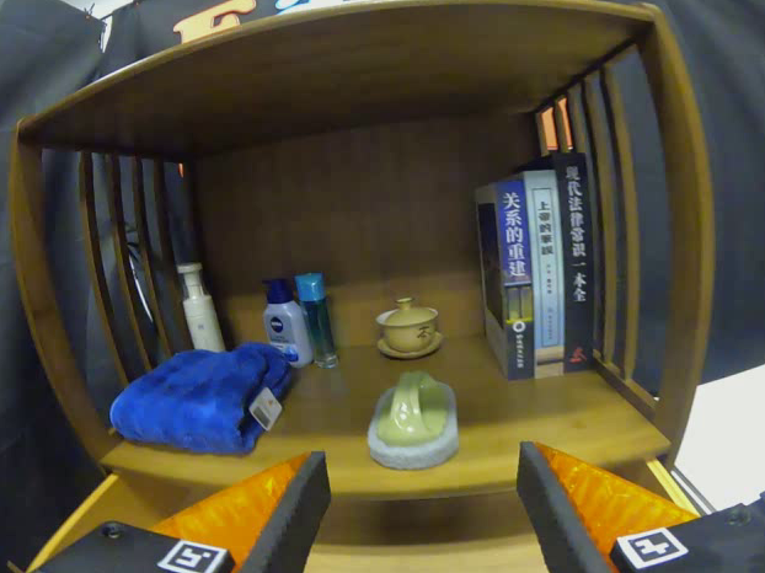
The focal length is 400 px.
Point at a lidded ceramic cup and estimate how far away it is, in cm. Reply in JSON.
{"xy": [411, 326], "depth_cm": 53.9}
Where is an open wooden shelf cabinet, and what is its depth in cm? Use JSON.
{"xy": [507, 422], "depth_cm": 36.3}
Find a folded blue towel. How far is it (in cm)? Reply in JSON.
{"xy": [201, 402], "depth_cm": 34.2}
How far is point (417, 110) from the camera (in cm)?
51.4
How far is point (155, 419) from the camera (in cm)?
31.8
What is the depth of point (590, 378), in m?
0.426
